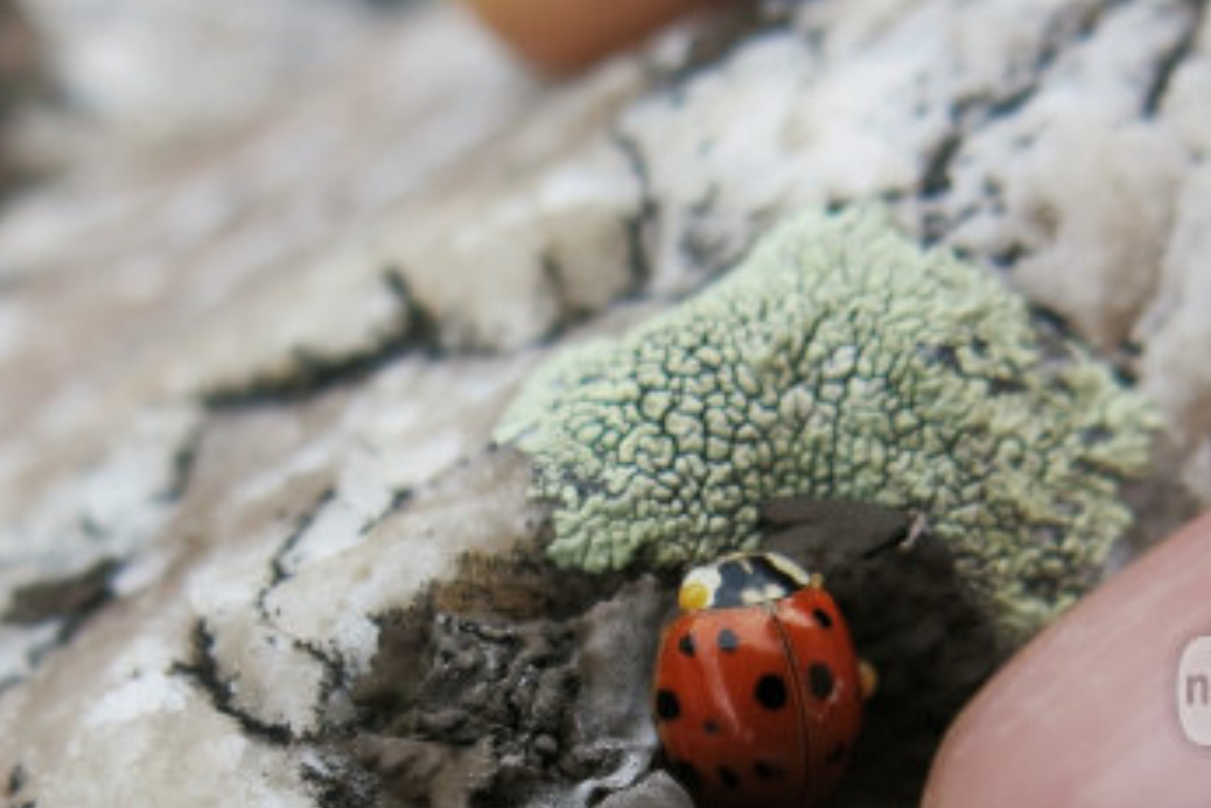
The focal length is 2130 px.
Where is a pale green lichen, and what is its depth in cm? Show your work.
Position in the image: (841, 414)
Endpoints: (512, 407), (1149, 428)
Size in pixels = sqrt((1149 - 512)**2 + (428 - 407)**2) = 637 px
Physical size ~ 1.6 cm
Distance from the camera = focal length * physical size / size in pixels = 2130 * 1.6 / 637 = 5.4 cm
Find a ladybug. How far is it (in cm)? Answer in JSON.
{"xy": [757, 690], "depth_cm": 4.7}
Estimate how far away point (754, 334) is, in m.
0.053
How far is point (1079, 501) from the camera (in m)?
0.053
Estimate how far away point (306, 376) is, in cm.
6.3
